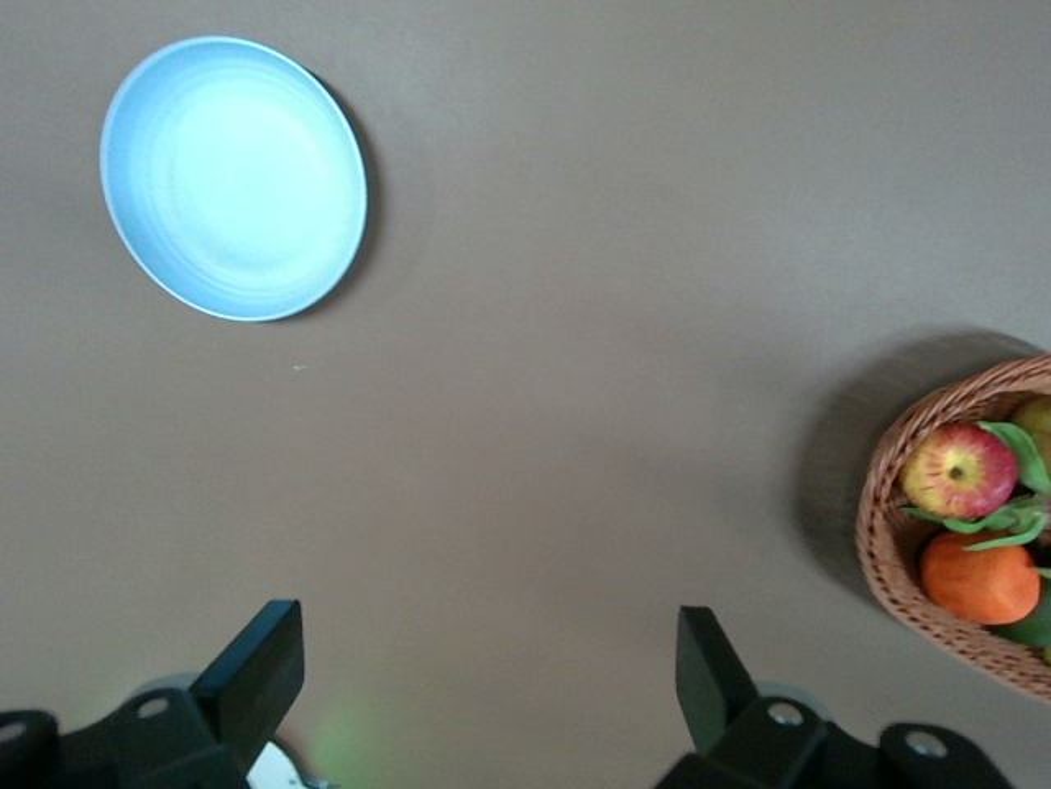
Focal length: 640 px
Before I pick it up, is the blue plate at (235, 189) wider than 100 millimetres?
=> yes
